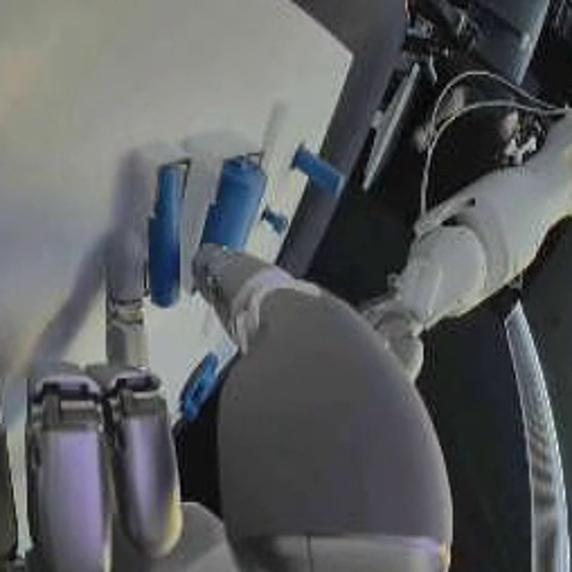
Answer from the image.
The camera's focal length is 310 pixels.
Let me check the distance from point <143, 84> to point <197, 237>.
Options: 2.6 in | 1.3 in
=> 2.6 in
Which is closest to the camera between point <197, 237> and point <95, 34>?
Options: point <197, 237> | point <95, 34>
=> point <95, 34>
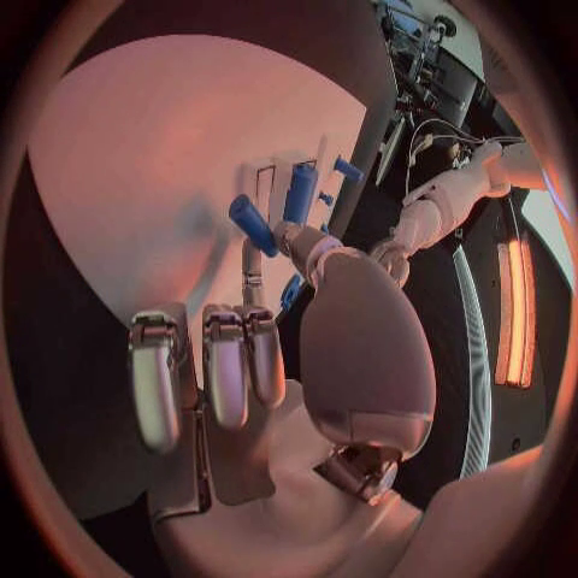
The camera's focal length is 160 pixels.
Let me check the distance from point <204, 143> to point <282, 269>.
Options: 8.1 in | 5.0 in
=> 8.1 in
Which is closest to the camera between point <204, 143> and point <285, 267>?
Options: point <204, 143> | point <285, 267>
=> point <204, 143>
